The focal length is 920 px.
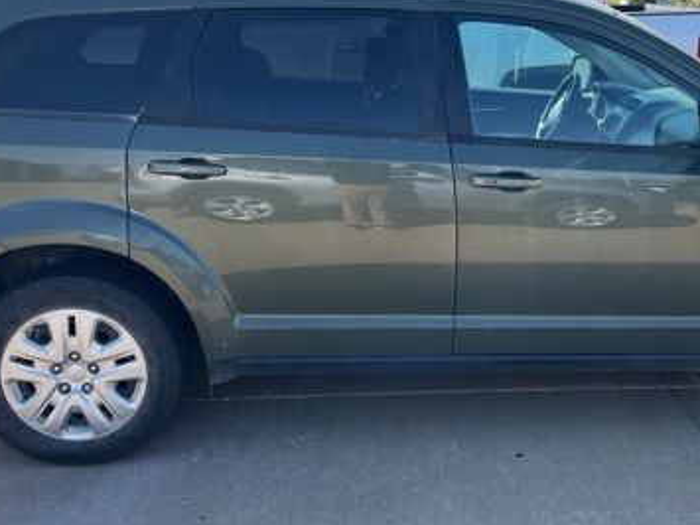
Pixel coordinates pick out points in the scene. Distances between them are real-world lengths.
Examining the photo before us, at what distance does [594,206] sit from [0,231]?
2.24m

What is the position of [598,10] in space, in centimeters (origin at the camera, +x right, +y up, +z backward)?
(100, 102, -358)

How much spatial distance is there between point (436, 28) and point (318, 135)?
2.07ft

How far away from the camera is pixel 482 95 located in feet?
12.3

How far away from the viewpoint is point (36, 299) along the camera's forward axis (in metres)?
3.64

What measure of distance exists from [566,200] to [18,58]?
84.8 inches

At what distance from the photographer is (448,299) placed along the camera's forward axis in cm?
364

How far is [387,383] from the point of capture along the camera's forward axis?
4.42 meters

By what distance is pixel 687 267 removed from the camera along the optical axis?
3571mm

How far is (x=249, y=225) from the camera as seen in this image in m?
3.54

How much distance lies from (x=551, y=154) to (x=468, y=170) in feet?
1.10

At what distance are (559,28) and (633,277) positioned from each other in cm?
105

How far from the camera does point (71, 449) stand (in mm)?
3773

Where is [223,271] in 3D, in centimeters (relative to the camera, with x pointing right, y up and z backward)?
(-48, -3, -361)

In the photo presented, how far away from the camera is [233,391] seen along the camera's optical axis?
14.4 ft

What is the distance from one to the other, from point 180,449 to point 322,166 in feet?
4.34

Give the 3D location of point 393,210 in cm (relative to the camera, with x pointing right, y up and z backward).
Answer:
(17, 20, -352)

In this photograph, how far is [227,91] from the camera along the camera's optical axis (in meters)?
3.57
